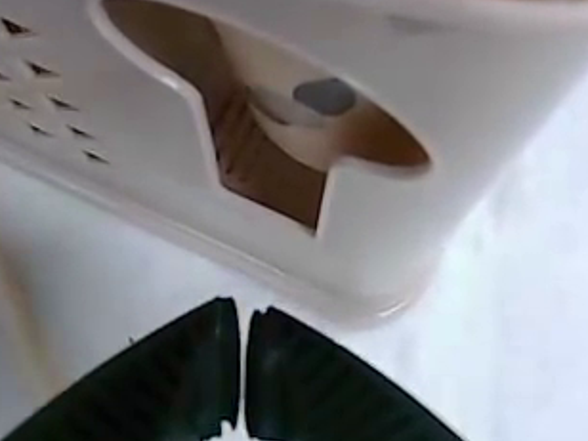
Pixel <62, 176> sits 22.7 cm from the camera.
Taking depth into account, pixel <94, 235> and pixel <273, 144> are 8.4 cm apart.
The distance separating pixel <146, 136> and pixel <58, 369> is roughly 8.6 cm.
